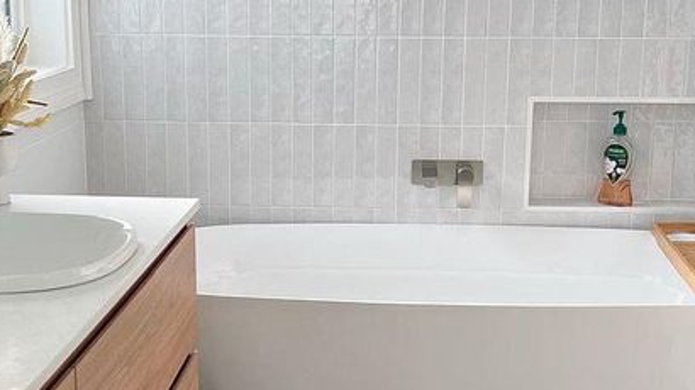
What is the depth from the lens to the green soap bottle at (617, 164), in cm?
360.0
